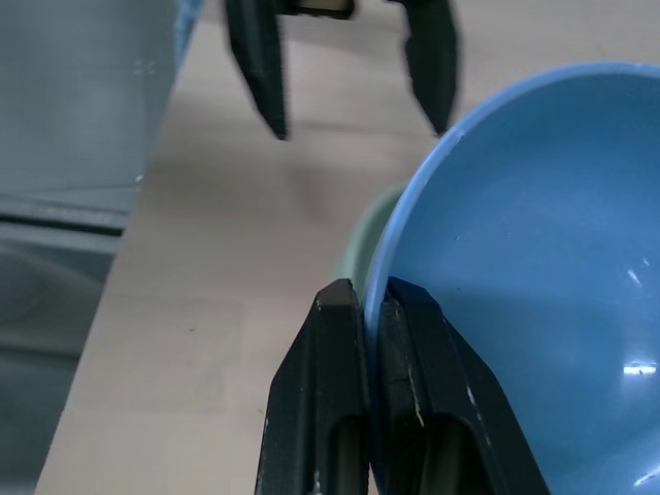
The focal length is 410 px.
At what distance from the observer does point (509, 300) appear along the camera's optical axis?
12.0cm

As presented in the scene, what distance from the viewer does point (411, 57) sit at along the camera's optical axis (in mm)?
170

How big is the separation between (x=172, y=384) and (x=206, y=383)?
1.4 centimetres

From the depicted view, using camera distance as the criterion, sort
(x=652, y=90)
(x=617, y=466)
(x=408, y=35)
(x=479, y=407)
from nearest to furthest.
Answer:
(x=479, y=407) → (x=652, y=90) → (x=617, y=466) → (x=408, y=35)

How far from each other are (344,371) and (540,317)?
0.09 metres

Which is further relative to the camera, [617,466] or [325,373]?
[617,466]

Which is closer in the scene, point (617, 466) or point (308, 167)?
point (617, 466)

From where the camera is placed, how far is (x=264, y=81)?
0.14m

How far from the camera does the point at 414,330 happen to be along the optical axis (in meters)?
0.07

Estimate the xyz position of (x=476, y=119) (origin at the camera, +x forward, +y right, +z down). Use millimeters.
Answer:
(77, 29, -24)

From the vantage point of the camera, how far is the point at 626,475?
0.401ft

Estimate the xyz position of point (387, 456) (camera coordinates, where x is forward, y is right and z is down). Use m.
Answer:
(0.064, 0.010, 0.033)

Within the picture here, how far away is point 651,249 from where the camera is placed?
12.2cm

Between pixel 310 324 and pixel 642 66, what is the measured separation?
0.282 feet

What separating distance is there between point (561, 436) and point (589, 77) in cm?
10.4

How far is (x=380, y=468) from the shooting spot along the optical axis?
0.220 ft

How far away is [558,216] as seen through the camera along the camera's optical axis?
12.0cm

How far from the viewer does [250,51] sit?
0.448ft

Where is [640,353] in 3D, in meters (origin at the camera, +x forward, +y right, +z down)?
(0.122, 0.096, 0.032)

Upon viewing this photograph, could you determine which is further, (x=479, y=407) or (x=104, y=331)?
(x=104, y=331)

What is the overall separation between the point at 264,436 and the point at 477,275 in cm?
8.0

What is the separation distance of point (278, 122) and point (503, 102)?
8.3cm

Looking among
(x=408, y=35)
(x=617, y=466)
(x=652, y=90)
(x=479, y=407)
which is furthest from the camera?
(x=408, y=35)
